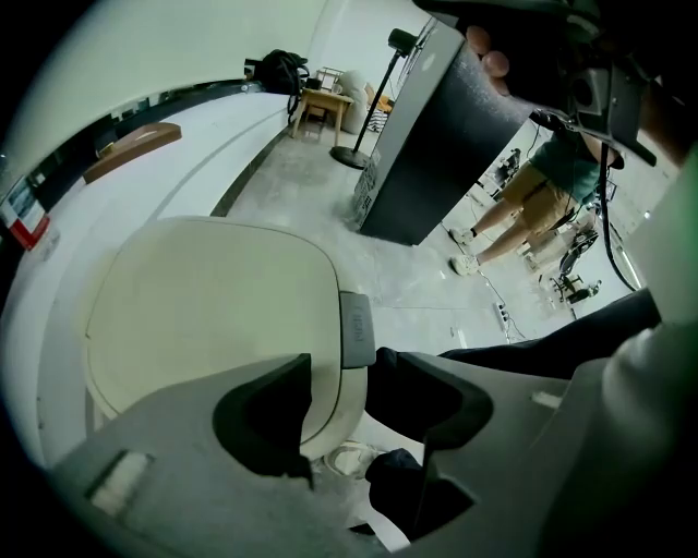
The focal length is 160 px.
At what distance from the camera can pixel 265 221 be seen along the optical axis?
0.672 meters

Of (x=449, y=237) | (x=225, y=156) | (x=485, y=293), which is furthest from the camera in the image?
(x=449, y=237)

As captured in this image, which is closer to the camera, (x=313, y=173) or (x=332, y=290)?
(x=332, y=290)

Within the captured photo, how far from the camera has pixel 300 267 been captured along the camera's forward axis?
5.24 inches

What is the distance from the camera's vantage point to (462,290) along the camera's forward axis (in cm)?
88.3

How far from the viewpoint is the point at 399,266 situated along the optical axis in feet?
2.622

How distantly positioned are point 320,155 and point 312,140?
38.9 cm

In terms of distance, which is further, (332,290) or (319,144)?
(319,144)

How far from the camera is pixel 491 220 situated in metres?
0.975

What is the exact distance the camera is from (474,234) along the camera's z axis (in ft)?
3.641

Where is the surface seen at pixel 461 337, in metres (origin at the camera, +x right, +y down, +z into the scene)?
(0.563, 0.307, 0.708)

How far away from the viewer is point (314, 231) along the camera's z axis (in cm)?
73.6

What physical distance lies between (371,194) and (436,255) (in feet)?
1.896

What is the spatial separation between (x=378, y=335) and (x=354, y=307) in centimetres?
51.9

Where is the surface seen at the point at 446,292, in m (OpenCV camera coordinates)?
(0.526, 0.087, 0.820)

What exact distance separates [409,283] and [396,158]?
540 millimetres

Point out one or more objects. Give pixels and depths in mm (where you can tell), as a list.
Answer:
- dark upright panel (425, 143): 426 mm
- lid (208, 317)

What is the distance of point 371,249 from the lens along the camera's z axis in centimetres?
79.4
